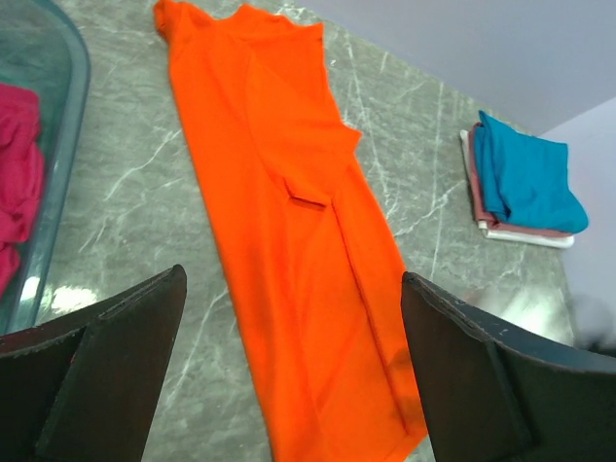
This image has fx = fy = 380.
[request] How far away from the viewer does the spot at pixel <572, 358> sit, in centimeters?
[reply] 6.8 centimeters
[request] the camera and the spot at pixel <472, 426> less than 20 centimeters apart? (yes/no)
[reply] Yes
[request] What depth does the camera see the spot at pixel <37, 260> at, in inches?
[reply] 10.1 inches
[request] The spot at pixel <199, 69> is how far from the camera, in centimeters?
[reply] 45.4 centimeters
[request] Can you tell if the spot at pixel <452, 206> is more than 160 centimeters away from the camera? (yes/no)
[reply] No
